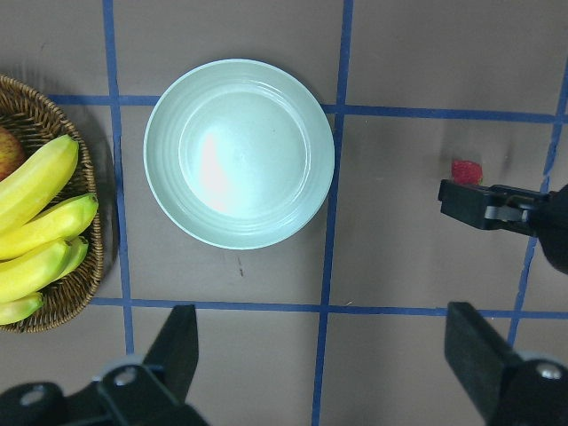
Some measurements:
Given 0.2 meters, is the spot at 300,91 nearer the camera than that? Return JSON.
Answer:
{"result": false}
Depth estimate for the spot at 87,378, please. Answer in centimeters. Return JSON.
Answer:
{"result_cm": 52.9}
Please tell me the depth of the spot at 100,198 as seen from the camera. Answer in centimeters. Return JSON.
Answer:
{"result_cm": 46.5}
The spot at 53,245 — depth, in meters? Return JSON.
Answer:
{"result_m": 0.401}
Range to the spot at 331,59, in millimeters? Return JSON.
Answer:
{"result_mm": 428}
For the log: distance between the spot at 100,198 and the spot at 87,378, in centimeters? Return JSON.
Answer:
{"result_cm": 24.1}
